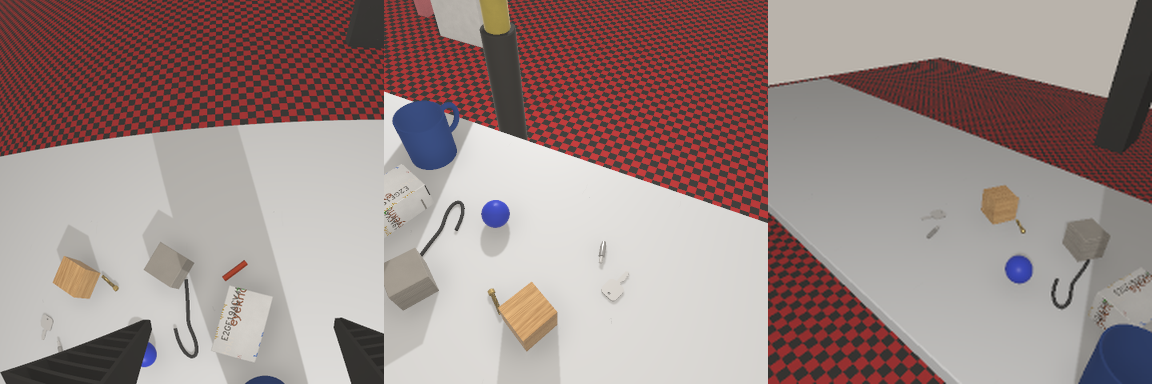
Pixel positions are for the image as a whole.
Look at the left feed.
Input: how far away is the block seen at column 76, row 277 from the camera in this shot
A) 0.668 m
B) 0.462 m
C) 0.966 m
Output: B
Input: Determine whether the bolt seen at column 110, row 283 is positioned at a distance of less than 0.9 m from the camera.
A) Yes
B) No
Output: A
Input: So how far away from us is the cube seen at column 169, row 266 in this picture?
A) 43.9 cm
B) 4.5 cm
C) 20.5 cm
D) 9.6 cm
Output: A
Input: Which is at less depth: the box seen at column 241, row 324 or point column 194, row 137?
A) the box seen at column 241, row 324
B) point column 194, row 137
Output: A
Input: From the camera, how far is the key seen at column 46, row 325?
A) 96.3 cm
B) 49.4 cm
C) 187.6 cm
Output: B
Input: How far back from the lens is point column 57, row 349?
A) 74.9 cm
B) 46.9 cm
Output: B
